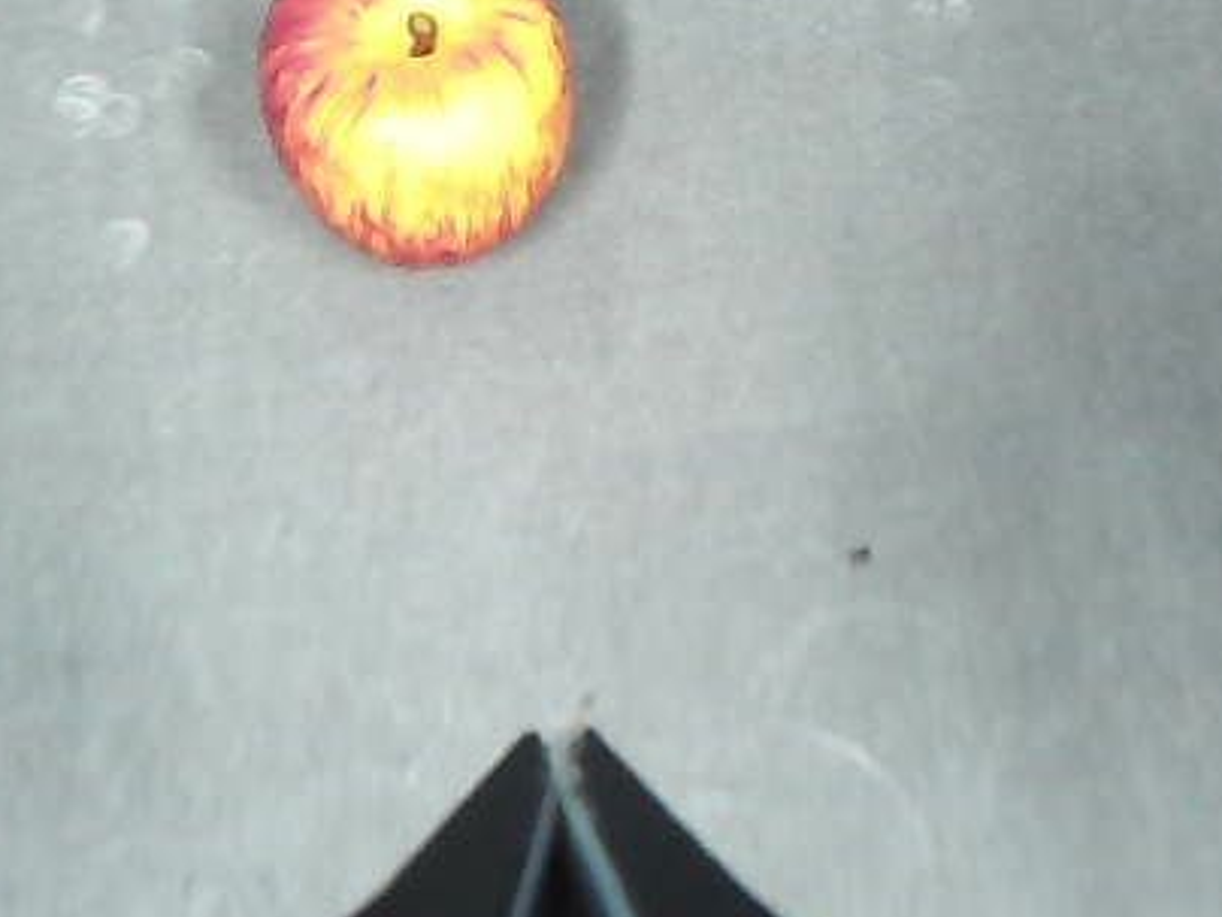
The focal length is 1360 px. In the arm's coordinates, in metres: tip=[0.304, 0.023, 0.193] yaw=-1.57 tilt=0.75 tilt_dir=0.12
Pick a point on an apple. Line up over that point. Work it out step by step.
Apple: at (418, 92)
Going straight down, the gripper lands at: (647, 913)
Gap right in the picture ≈ -0.047 m
Gap up in the picture ≈ 0.173 m
Picture right, in the arm's axes = (cos(yaw), sin(yaw)) = (cos(-1.57), sin(-1.57)) = (0.001, -1.000)
Picture up, in the arm's axes = (-sin(yaw), cos(yaw)) = (1.000, 0.001)
Move = gap right × picture right + gap up × picture up = -0.047 × (0.001, -1.000) + 0.173 × (1.000, 0.001) = (0.173, 0.047) m
Goal = tip + move = (0.304, 0.023) + (0.173, 0.047) = (0.477, 0.070) m
Length of the move = √(0.173² + 0.047²) = 0.179 m
Lined up already (within 0.02 m)? 0.179 ≥ 0.02, so no
